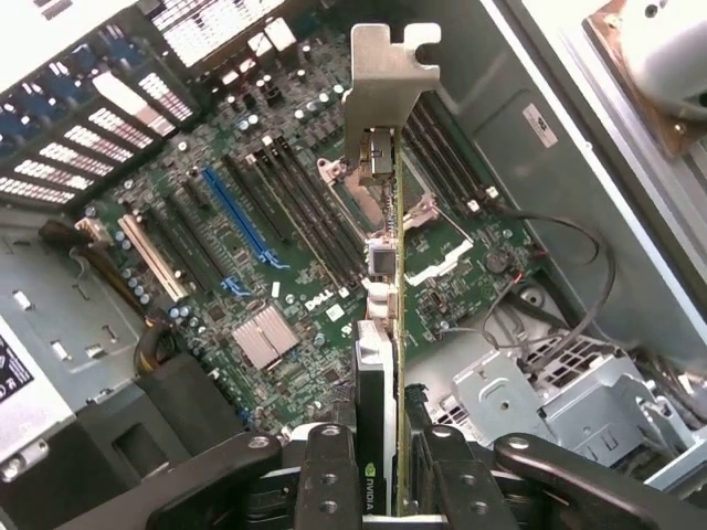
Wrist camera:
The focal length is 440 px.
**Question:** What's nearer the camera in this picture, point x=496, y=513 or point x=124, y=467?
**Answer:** point x=496, y=513

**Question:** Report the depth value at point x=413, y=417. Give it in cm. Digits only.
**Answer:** 12.6

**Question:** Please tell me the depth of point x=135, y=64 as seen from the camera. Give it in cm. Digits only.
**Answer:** 27.5

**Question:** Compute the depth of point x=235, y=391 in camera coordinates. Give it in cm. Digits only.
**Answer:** 39.1

